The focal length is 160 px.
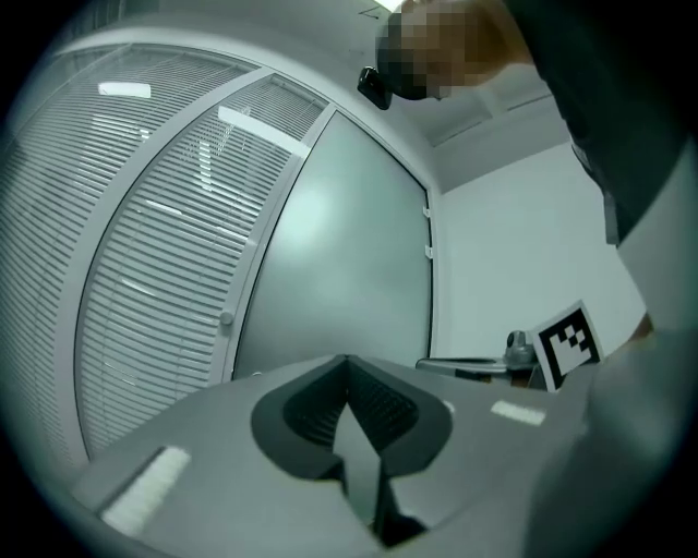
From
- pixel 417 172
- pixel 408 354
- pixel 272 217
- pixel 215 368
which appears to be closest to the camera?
pixel 215 368

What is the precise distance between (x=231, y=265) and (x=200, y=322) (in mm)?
164

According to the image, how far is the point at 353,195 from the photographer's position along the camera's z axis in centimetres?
71.1

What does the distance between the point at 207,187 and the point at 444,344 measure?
1214mm

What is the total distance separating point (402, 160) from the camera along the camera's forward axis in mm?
992

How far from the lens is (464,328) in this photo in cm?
78.0

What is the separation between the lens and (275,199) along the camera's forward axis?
480 millimetres

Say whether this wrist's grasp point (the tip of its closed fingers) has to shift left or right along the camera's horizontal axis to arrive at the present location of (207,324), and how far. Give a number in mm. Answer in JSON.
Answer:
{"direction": "left", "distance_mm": 352}

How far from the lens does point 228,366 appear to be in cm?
32.5

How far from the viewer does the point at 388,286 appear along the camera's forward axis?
715 millimetres

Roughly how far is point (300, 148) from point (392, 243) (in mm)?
593

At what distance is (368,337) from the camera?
23.67 inches

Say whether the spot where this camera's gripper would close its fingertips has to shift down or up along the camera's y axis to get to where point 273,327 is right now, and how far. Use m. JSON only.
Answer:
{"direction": "down", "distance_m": 0.090}

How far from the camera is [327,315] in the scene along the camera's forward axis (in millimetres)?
527

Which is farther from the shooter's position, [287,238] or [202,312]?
[287,238]

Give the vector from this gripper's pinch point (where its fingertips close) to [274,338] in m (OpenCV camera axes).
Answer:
(-0.215, 0.120, 0.309)

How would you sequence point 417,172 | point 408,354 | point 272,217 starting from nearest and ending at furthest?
point 272,217, point 408,354, point 417,172

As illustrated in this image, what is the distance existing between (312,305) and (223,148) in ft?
2.036

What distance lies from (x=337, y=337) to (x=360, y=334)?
0.317ft

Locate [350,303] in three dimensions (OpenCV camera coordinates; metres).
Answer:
(0.006, 0.099, 0.587)

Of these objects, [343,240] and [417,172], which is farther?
[417,172]

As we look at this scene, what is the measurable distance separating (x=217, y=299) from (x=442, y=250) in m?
1.133

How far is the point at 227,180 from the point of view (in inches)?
15.64

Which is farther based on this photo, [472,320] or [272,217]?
[472,320]

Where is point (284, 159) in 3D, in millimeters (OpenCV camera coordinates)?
(-241, -434, 514)

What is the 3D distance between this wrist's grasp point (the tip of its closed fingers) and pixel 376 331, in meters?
0.556

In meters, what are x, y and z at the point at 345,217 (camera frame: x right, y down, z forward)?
(-0.016, -0.242, 0.654)
